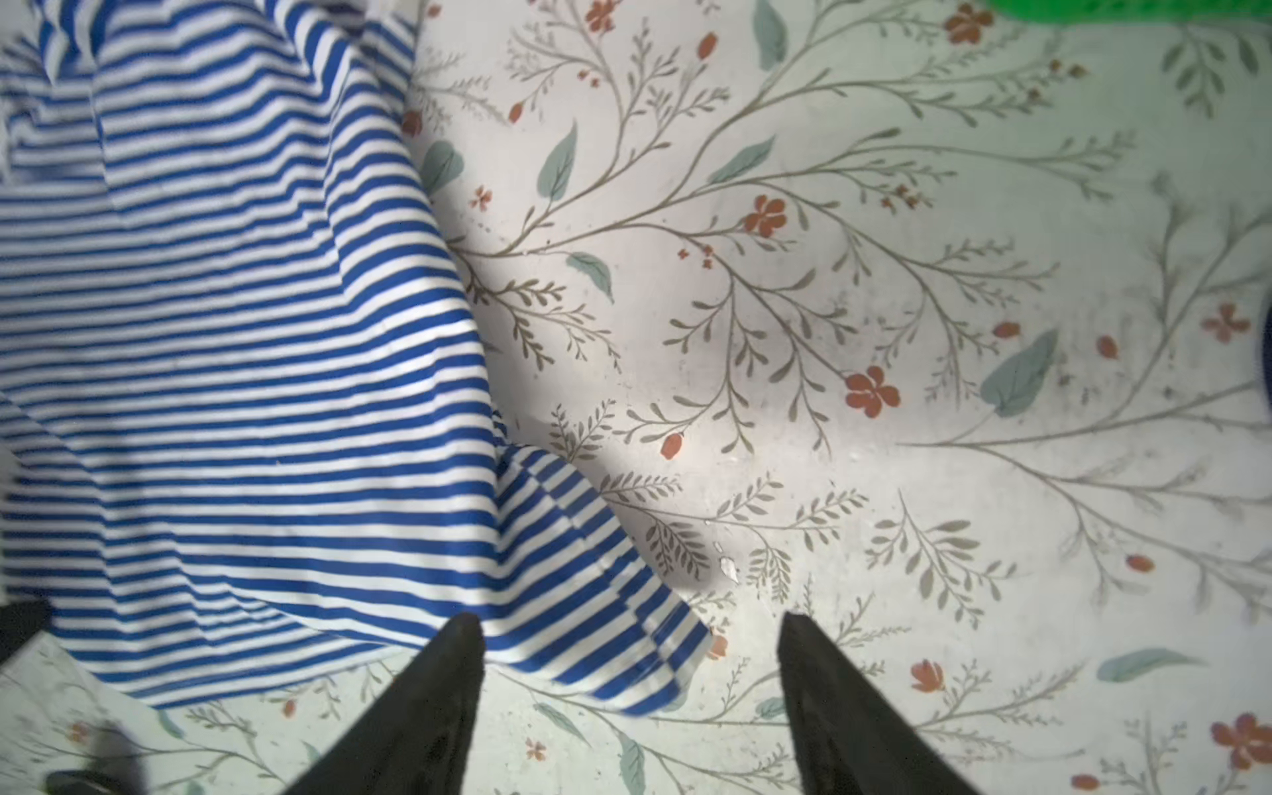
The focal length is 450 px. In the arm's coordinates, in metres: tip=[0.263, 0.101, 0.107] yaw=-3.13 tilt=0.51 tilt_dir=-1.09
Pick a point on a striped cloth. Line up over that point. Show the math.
Striped cloth: pixel (275, 492)
Spot straight below the gripper: (684, 510)
Offset right in the image ≈ -0.193 m
Offset up in the image ≈ 0.002 m
Image right, in the arm's axes = (cos(yaw), sin(yaw)) = (cos(-3.13), sin(-3.13)) = (-1.000, -0.012)
Image up, in the arm's axes = (-sin(yaw), cos(yaw)) = (0.012, -1.000)
Move = offset right × image right + offset up × image up = -0.193 × (-1.000, -0.012) + 0.002 × (0.012, -1.000) = (0.193, 0.000) m
Target = tip + move = (0.263, 0.101) + (0.193, 0.000) = (0.456, 0.101) m
Length of the move = √(0.193² + 0.000²) = 0.193 m
Lined up to begin with (within 0.02 m)? 0.193 ≥ 0.02, so no
